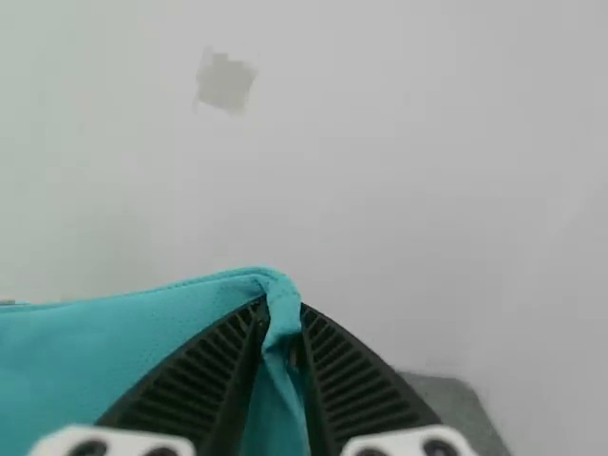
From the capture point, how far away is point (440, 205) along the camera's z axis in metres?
0.570

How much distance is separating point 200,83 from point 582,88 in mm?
450

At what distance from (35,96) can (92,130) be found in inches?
2.64

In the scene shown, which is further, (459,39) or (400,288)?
(400,288)

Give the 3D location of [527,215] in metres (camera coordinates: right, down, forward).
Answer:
(0.291, -0.018, 0.582)

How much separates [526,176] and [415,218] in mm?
150

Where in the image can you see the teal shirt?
[142,322]

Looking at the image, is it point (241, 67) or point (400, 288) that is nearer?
point (241, 67)

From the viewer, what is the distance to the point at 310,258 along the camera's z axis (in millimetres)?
596

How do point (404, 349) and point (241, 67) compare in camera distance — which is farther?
point (404, 349)

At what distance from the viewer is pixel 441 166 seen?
546 mm

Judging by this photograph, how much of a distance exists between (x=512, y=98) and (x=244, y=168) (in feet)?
1.097

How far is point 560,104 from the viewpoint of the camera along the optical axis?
519 millimetres

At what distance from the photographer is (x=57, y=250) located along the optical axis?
562 millimetres

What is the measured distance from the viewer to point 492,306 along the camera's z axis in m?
0.645

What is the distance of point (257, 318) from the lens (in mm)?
119

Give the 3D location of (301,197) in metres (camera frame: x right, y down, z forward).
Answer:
(-0.015, -0.041, 0.557)

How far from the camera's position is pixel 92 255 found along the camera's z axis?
570mm
